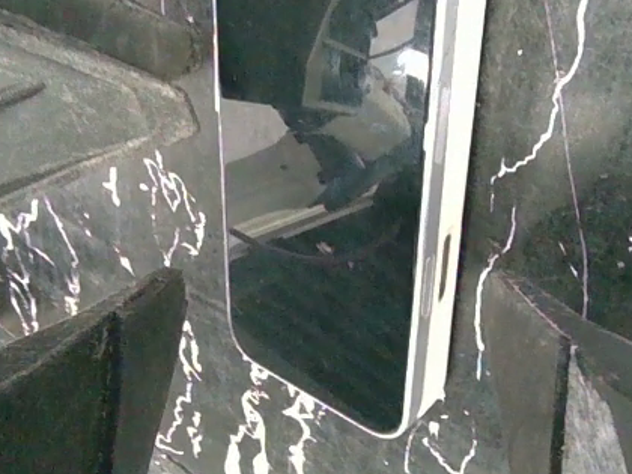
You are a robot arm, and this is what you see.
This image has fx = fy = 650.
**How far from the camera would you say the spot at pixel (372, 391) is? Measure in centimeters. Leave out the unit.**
18.0

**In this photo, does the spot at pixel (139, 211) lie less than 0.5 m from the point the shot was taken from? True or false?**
True.

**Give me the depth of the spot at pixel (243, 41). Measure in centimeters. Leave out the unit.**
16.7

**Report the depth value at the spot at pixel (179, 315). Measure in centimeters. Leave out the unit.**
15.3

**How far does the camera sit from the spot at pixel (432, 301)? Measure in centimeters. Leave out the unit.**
16.5

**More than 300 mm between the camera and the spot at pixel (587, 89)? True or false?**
False.

